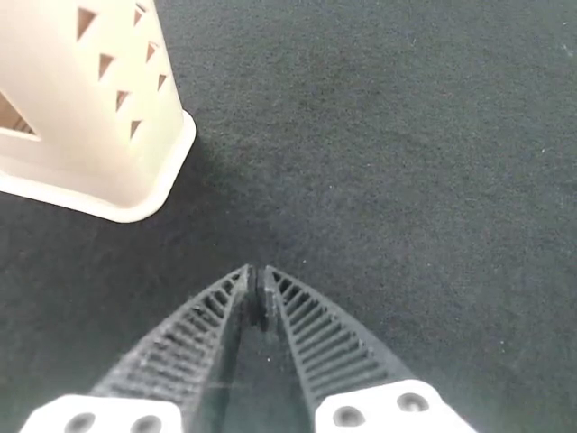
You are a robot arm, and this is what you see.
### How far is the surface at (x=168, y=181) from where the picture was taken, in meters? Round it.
around 0.19 m

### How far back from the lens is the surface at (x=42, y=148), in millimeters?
around 152 mm

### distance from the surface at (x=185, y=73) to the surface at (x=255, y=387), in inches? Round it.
around 6 in

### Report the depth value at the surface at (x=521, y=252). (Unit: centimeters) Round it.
around 18 cm

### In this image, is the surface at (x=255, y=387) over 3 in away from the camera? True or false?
true

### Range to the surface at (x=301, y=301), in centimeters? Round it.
around 12 cm

